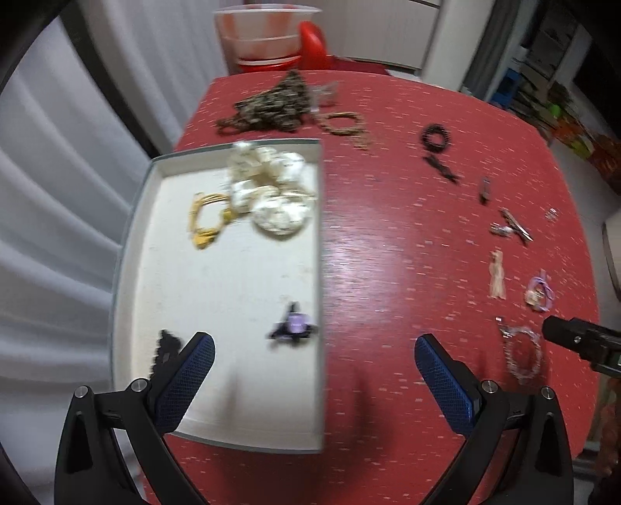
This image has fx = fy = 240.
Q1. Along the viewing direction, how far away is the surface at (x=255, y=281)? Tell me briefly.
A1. Depth: 21.4 centimeters.

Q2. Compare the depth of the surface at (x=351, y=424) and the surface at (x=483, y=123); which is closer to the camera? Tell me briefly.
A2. The surface at (x=351, y=424) is closer to the camera.

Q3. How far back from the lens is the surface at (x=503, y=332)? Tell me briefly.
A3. It's 19.7 centimeters away.

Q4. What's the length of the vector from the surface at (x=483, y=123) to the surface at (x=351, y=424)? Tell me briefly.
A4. My estimate is 51.3 centimeters.

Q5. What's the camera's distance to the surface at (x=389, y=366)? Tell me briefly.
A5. Looks like 19.4 centimeters.

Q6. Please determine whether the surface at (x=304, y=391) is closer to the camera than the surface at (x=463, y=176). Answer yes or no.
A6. yes

